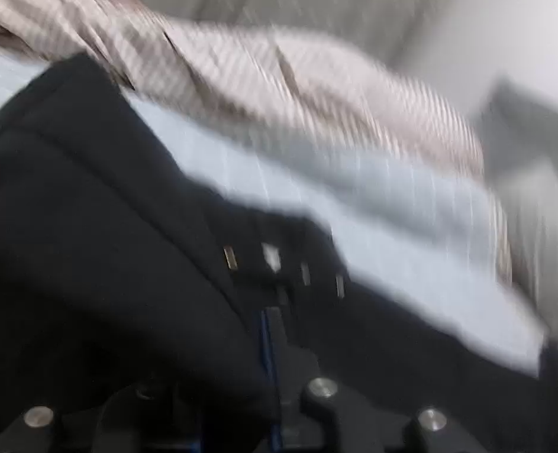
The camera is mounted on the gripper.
Query: What is the distance between the camera and the striped beige-and-white blanket at x=253, y=94?
(A) 71 cm
(B) 40 cm
Result: (A) 71 cm
Query: Is the spot at pixel x=505, y=93 more in the foreground than the spot at pixel x=103, y=273?
(A) No
(B) Yes
Result: (A) No
Query: How much more distant than the spot at pixel x=329, y=436 is the spot at pixel x=139, y=69?
(A) 58 cm
(B) 37 cm
Result: (A) 58 cm
